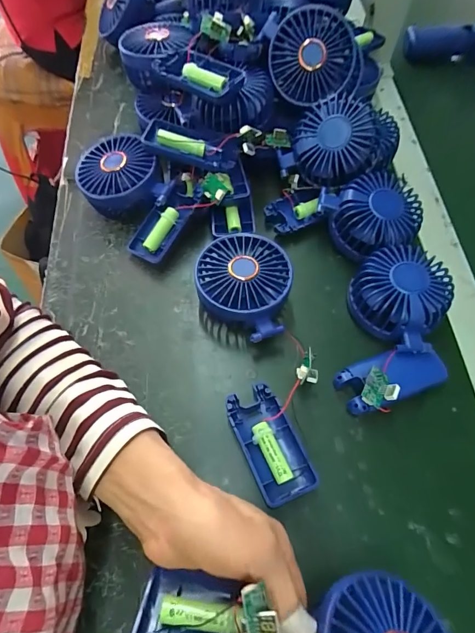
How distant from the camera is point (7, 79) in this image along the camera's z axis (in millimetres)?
878

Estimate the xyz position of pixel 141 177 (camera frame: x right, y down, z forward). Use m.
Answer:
(-0.100, -0.141, 0.402)

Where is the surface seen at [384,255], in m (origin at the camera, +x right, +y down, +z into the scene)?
(0.135, -0.054, 0.354)

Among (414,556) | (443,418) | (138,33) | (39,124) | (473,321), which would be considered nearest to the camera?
(414,556)

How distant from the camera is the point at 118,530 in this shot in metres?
0.272

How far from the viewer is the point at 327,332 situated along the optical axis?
42.8 centimetres

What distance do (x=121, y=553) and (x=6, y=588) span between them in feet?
0.437

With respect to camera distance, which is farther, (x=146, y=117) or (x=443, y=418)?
(x=146, y=117)

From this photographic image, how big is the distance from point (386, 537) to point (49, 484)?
243mm

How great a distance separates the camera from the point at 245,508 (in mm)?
214

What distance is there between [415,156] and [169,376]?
39.7 centimetres

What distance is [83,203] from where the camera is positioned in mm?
436

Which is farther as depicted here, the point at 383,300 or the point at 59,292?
the point at 59,292

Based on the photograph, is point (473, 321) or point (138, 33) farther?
point (138, 33)

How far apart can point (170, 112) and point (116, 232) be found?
161 millimetres

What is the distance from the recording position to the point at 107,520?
0.274 metres

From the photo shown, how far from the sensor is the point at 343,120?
0.384m

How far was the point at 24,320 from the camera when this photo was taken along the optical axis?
27.5 centimetres

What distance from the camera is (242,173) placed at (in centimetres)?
42.0

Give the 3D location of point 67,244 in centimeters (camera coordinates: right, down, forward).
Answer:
(-18.3, -7.5, 40.9)

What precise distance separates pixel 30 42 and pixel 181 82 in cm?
66.6

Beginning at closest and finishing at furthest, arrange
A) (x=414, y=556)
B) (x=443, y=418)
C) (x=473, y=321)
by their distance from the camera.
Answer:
(x=414, y=556) → (x=443, y=418) → (x=473, y=321)

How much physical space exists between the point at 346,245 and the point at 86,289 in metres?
0.267
